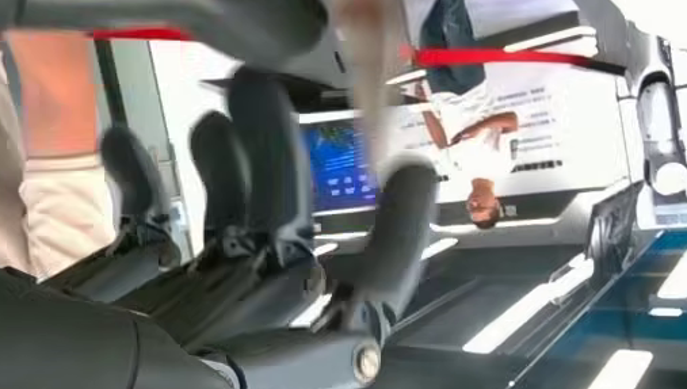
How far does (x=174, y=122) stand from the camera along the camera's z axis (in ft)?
10.57

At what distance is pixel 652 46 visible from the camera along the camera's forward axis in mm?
1633

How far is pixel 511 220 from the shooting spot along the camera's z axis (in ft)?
24.81

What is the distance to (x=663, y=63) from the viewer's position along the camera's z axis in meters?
1.64

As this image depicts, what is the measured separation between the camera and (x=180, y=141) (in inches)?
127.75

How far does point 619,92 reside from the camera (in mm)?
6703

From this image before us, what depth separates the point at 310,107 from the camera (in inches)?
46.32
